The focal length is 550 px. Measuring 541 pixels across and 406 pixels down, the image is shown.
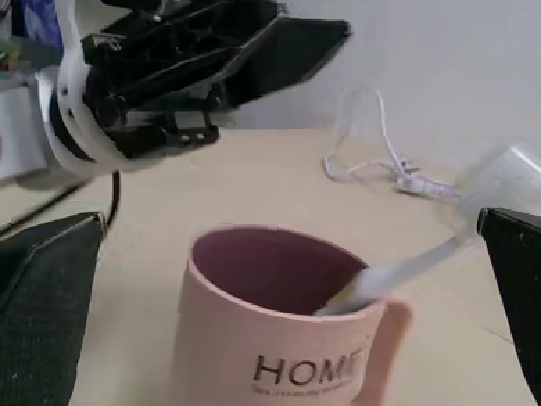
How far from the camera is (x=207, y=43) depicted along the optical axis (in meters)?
0.194

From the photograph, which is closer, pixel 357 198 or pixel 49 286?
pixel 49 286

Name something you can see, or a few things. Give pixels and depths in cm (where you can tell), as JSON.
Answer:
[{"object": "toothbrush", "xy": [418, 263]}, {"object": "pink ribbed mug", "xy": [275, 390], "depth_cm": 18.9}]

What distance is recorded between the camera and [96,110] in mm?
234

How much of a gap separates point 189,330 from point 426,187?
21.41 inches

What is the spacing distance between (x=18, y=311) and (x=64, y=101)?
198 mm

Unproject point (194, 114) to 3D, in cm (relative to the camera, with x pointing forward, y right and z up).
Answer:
(24.1, -3.3, 3.9)

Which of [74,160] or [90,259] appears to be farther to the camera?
[74,160]

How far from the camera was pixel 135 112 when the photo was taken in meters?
0.220

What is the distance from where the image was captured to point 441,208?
2.163 feet

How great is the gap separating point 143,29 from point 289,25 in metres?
0.063

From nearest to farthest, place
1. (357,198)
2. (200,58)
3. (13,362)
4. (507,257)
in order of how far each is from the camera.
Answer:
1. (13,362)
2. (507,257)
3. (200,58)
4. (357,198)

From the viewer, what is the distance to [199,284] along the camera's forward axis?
0.193 m

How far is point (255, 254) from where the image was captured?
0.793ft

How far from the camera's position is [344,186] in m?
0.683

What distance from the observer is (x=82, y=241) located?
0.302ft

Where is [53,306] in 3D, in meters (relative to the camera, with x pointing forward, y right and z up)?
(0.078, -0.031, -0.015)

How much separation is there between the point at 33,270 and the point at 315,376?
0.447ft
